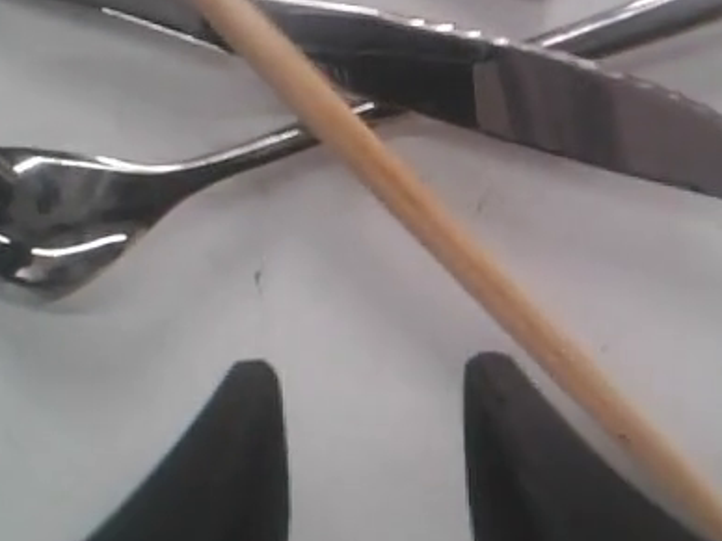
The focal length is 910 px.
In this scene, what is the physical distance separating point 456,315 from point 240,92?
0.057m

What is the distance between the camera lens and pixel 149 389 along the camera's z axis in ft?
0.565

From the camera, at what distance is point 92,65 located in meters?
0.160

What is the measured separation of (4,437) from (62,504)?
1.7cm

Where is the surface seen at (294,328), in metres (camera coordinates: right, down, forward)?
(-0.012, 0.011, 0.170)

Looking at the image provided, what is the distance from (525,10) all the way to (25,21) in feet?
0.286

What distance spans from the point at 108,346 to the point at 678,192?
4.25 inches

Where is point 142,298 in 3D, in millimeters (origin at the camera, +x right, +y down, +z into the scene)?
(-40, 5, 169)

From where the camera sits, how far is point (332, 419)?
17.4 cm

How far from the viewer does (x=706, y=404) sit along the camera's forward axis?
174 mm

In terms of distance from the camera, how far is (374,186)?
16.2 centimetres

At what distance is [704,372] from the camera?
6.82 inches

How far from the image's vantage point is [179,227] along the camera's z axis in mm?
166

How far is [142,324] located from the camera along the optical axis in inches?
6.69

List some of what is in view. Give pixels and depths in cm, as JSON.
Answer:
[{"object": "chopstick", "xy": [397, 192], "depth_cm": 16.2}]
